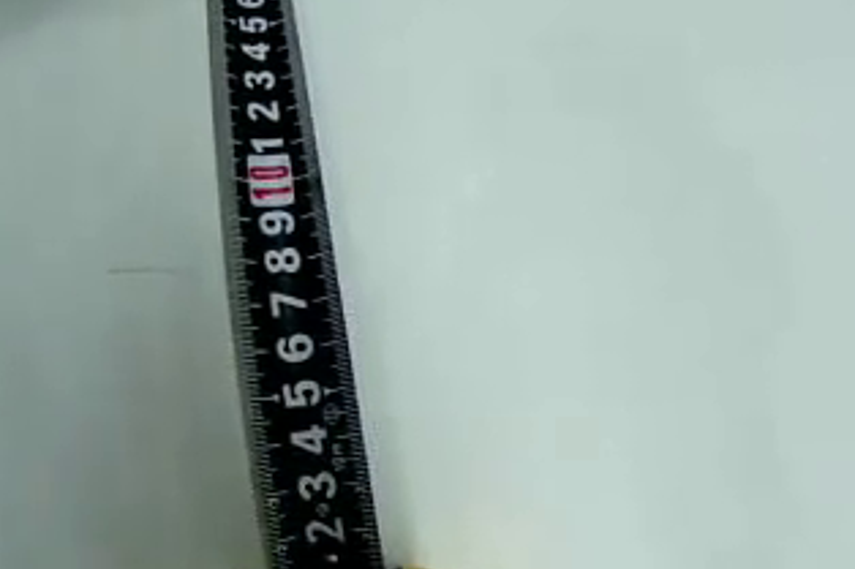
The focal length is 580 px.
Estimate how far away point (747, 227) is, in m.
0.136
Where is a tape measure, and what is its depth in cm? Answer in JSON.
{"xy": [292, 347], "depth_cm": 12.5}
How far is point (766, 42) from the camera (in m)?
0.148
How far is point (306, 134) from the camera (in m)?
0.141
